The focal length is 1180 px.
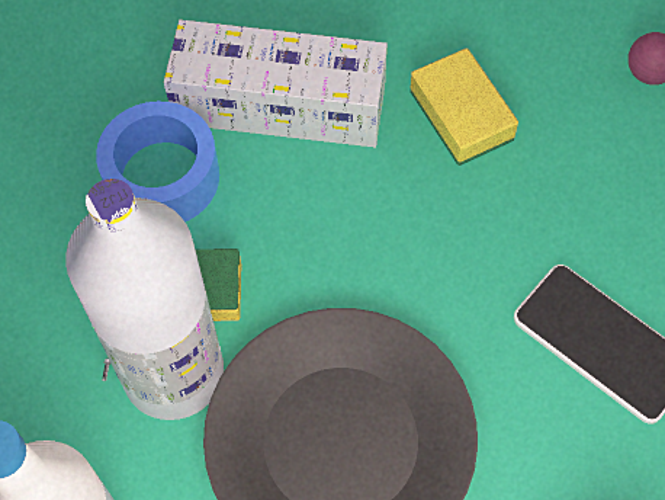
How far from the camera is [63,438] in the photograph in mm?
1003

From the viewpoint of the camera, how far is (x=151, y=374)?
0.909 metres

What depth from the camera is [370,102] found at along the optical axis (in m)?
1.062

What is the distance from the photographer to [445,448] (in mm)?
983

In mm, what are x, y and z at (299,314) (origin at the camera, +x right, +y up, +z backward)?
(-28, -56, -1026)

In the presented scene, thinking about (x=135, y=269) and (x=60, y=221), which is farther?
(x=60, y=221)

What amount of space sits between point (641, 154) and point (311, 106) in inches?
12.55

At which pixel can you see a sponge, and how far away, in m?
(463, 106), 1.106 m

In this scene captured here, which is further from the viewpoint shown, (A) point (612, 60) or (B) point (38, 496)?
(A) point (612, 60)

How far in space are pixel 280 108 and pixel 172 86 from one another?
0.332 feet

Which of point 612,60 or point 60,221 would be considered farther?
point 612,60

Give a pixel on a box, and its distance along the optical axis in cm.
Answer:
[279,82], 107.3 cm

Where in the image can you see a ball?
(655, 58)

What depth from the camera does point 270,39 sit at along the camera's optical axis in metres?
1.093

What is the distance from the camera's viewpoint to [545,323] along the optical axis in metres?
1.036

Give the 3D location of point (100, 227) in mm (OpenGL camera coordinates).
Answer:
(-147, 14, -755)

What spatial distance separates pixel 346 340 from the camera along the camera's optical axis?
102.6 centimetres

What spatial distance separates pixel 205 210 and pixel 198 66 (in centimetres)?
13.2

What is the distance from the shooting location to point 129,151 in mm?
1114

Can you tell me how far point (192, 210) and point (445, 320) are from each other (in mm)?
251
